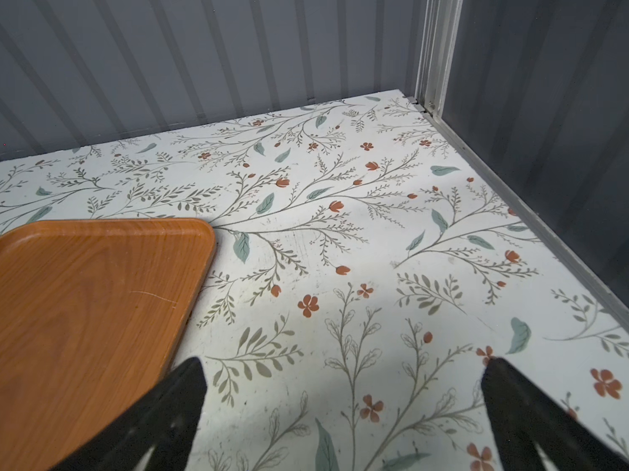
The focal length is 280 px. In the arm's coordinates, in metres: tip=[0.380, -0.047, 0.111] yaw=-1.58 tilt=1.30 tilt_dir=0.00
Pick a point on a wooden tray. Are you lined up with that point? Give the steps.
Wooden tray: pixel (66, 316)
Going straight down, the gripper lands at: (355, 447)
Error right in the image ≈ -0.226 m
Error up in the image ≈ 0.076 m
Image right, in the arm's axes = (cos(yaw), sin(yaw)) = (cos(-1.58), sin(-1.58)) = (-0.009, -1.000)
Image up, in the arm's axes = (-sin(yaw), cos(yaw)) = (1.000, -0.009)
Move = error right · image right + error up · image up = -0.226 · (-0.009, -1.000) + 0.076 · (1.000, -0.009) = (0.078, 0.225) m
Goal = tip + move = (0.380, -0.047) + (0.078, 0.225) = (0.458, 0.178) m
Distance to move = √(0.078² + 0.225²) = 0.238 m
Lined up (within 0.02 m)? 0.238 ≥ 0.02, so no
